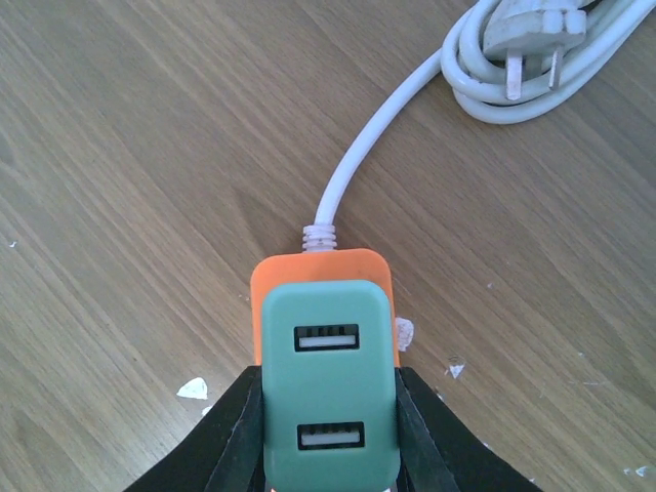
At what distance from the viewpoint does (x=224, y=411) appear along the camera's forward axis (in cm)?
7.0

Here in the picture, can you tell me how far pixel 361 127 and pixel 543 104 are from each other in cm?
7.6

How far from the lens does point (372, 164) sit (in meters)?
0.174

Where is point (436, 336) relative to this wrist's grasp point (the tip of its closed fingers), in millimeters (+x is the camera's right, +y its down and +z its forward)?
(44, 1, 69)

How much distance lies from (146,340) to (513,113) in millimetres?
181

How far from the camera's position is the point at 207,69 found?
18.2 centimetres

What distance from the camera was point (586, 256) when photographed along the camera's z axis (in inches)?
6.50

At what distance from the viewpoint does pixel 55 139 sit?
182 mm

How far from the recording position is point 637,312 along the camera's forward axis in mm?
162

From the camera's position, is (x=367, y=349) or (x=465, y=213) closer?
(x=367, y=349)

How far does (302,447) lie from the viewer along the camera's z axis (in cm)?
6.2

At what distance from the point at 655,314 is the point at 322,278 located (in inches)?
5.43

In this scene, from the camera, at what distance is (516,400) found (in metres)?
0.160

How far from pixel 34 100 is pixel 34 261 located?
75 mm

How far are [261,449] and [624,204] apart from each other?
17.4 centimetres

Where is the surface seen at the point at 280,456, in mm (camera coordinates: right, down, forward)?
(-7, 31, 59)

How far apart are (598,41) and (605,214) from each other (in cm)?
6.9

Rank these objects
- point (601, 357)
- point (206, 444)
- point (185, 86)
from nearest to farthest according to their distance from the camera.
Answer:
point (206, 444) < point (601, 357) < point (185, 86)

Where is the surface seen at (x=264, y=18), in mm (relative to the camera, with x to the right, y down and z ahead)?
(-28, -106, 184)

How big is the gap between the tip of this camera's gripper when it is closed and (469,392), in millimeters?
91

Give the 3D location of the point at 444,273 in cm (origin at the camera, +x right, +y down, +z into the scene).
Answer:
(4.9, 1.0, 16.7)

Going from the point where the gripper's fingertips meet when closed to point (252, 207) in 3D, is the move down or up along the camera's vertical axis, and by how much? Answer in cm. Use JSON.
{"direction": "up", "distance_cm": 5.3}

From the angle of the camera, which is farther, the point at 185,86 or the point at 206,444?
the point at 185,86

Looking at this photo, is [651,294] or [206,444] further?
[651,294]

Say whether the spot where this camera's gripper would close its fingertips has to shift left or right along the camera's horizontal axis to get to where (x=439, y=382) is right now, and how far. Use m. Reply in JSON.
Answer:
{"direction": "right", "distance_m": 0.045}

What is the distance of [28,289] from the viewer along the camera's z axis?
175 millimetres

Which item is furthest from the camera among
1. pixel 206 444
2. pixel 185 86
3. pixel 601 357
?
pixel 185 86
